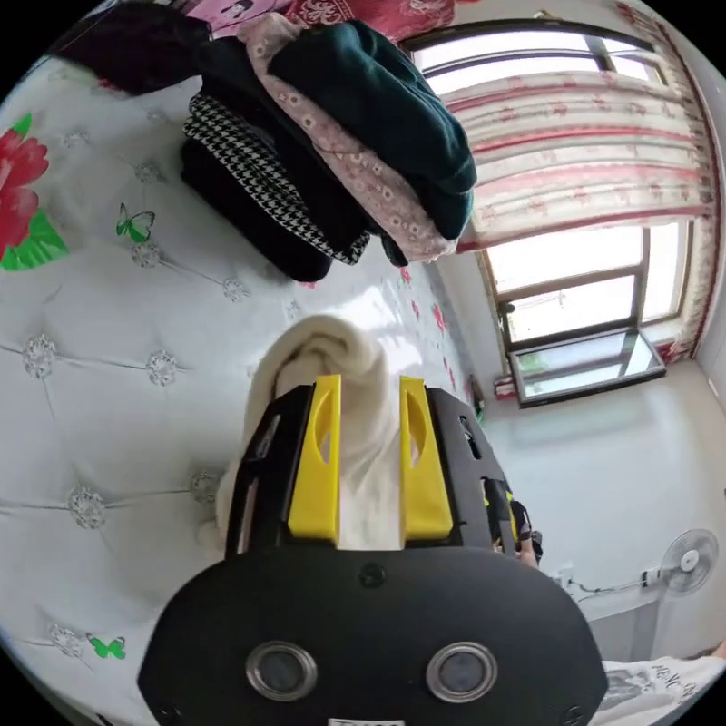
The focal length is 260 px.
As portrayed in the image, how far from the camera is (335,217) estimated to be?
282mm

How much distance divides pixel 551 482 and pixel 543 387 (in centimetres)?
98.6

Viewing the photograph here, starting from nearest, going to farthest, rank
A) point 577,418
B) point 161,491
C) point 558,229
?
1. point 161,491
2. point 558,229
3. point 577,418

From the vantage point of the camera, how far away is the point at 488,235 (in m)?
1.45

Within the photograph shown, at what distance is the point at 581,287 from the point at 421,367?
2067 mm

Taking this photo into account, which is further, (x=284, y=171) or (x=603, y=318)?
(x=603, y=318)

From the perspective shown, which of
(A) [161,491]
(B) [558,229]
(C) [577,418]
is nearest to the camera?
(A) [161,491]

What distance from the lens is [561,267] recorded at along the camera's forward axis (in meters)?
1.75

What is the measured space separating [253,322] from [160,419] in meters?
0.19

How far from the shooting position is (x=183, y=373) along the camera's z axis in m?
0.24

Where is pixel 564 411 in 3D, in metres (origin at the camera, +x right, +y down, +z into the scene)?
(1.951, 0.448, 1.987)

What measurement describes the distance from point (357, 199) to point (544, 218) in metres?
1.81

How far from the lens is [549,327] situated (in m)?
2.15

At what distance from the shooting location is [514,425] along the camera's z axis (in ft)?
7.22

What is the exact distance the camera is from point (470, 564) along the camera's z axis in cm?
4.4

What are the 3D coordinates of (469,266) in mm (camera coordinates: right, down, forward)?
(759, -706, 1680)

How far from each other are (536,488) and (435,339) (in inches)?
64.62

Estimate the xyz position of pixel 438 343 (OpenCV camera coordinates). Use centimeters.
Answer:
(43.8, -11.6, 144.1)

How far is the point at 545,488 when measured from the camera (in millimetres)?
1664

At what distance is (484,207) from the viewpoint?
54.73 inches

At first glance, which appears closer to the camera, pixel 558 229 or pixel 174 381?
pixel 174 381

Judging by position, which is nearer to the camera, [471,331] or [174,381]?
[174,381]

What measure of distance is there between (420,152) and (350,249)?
0.16 m
